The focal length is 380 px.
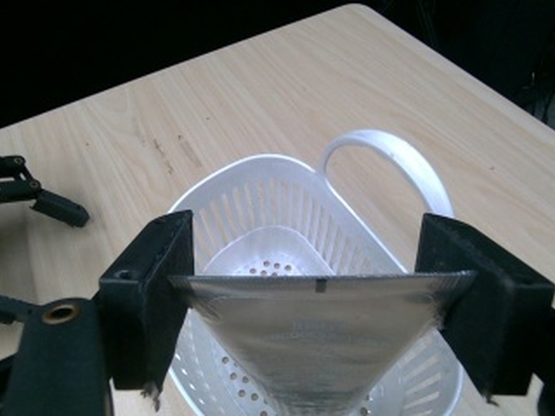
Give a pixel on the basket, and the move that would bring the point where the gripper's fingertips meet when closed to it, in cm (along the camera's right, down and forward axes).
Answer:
(264, 203), offset (-1.5, -0.9, 13.9)

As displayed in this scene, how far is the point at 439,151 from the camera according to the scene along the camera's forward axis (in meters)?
0.355

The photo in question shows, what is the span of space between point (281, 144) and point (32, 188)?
215 millimetres

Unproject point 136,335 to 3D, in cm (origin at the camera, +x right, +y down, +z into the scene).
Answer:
(-2.6, 2.3, 6.8)

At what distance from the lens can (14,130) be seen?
395 mm

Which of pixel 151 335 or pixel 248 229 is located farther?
pixel 248 229

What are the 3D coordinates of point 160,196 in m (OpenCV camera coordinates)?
(-0.105, -0.010, 0.336)

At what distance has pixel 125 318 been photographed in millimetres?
67

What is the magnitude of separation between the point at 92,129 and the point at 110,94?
0.186 ft

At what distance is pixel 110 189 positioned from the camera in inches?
13.50

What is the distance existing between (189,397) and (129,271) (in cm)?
10.6

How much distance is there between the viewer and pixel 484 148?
35.6cm

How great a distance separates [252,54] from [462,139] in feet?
0.838

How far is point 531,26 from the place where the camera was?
1056mm

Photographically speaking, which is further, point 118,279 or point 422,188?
point 422,188

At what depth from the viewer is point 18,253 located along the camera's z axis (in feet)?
1.008

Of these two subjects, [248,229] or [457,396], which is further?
[248,229]

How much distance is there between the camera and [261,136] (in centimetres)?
37.4
